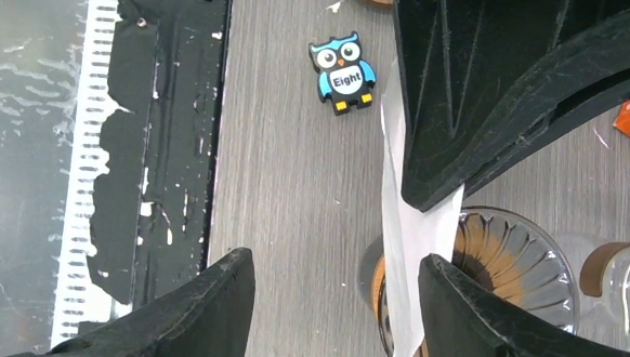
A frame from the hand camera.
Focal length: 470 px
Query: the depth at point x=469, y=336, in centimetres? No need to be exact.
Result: 9 cm
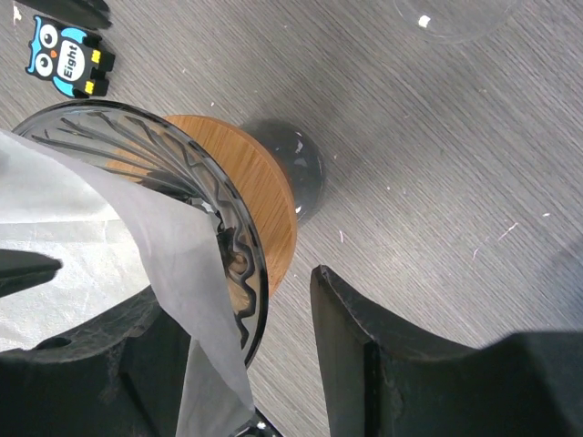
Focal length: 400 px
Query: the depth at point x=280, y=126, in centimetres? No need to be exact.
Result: 30 cm
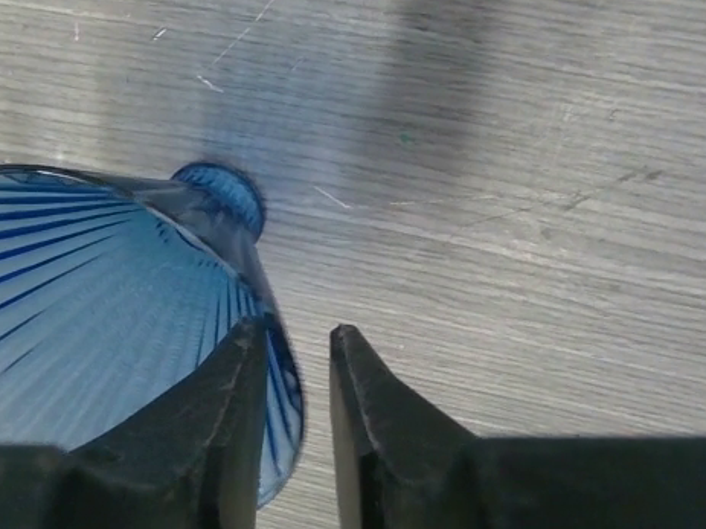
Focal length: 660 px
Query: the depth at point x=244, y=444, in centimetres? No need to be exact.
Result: 11 cm
